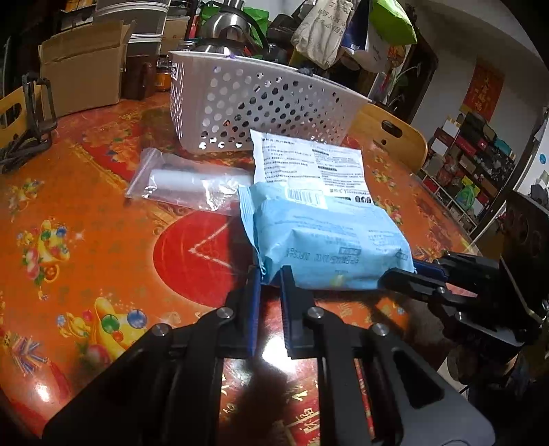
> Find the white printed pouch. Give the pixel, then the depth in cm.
(308, 164), 22.3 cm
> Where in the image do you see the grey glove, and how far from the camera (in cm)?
Grey glove not found.
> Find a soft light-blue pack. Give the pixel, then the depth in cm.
(326, 233), 13.0 cm
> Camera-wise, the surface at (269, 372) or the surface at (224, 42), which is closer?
The surface at (269, 372).
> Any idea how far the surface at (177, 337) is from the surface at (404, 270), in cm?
Roughly 16.0 cm.
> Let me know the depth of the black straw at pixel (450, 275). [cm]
Not in the image.
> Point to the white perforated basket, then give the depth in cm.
(260, 106), 21.3 cm
